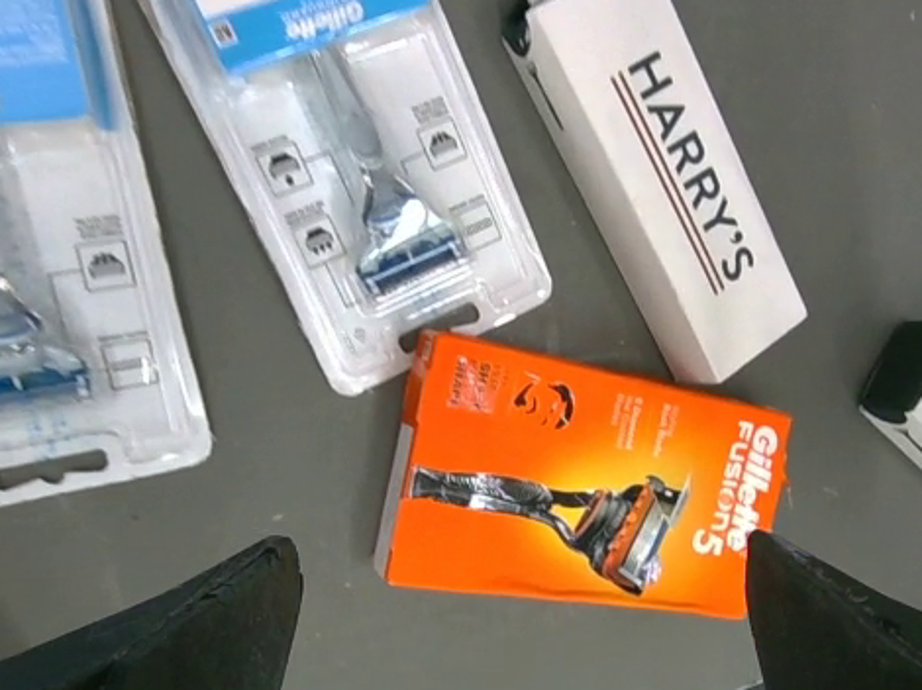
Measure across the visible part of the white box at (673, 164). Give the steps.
Actual size ≈ 6.3 cm
Endpoints: (588, 207), (729, 136)
Size in the image = √((729 − 588)² + (207 − 136)²) = 158 px
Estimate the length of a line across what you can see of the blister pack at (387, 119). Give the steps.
Actual size ≈ 10.1 cm
Endpoints: (238, 192), (469, 80)
Size in the image = √((469 − 238)² + (192 − 80)²) = 257 px
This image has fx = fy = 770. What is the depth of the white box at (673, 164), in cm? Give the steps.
Distance from the camera = focal length × actual size / size in the image = 770 × 6.3 / 158 = 30.7 cm
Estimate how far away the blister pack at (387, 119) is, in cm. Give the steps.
Distance from the camera = focal length × actual size / size in the image = 770 × 10.1 / 257 = 30.3 cm
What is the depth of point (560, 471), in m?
0.316
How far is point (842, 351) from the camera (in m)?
0.394
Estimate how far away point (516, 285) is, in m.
0.322
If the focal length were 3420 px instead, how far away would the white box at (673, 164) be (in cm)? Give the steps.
Distance from the camera = focal length × actual size / size in the image = 3420 × 6.3 / 158 = 136.4 cm
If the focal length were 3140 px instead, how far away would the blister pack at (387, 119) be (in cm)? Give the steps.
Distance from the camera = focal length × actual size / size in the image = 3140 × 10.1 / 257 = 123.4 cm
